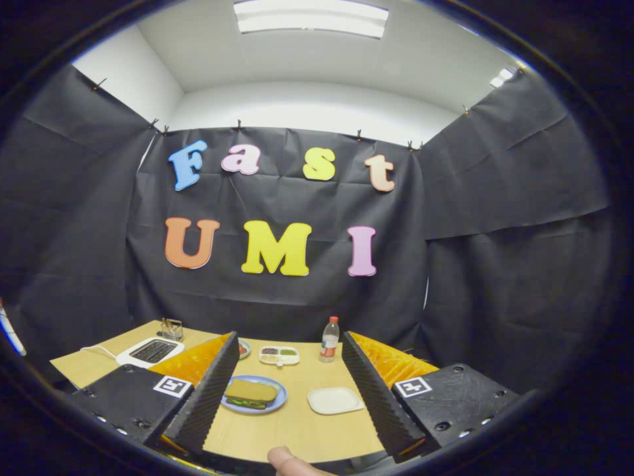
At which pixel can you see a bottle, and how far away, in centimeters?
[328, 340], 69.4 centimeters

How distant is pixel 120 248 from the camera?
787mm

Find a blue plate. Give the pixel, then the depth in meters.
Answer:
(279, 400), 0.393 meters

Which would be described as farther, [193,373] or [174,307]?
[174,307]

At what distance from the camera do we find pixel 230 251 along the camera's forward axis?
1.046 m

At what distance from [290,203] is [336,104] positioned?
1155mm

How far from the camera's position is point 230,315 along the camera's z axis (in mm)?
967

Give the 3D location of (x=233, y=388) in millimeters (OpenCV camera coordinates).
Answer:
(-209, 456, 386)

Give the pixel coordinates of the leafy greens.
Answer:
(247, 403)

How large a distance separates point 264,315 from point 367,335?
597 millimetres

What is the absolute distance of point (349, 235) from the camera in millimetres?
1150

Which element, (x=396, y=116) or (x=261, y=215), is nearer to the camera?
(x=261, y=215)

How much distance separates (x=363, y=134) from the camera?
136.5 cm

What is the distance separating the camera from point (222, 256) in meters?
1.032

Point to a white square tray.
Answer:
(334, 400)

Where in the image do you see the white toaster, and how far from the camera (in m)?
[150, 351], 0.319 m

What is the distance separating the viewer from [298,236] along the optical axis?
3.661 feet

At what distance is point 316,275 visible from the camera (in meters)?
1.092

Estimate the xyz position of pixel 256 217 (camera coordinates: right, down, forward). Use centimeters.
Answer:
(-32.0, -12.4, 109.8)

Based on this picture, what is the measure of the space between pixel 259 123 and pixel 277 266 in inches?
43.47

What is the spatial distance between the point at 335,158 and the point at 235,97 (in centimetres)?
120.2

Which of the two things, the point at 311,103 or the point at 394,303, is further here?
the point at 311,103

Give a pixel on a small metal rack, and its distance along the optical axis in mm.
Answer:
(172,328), 610 mm
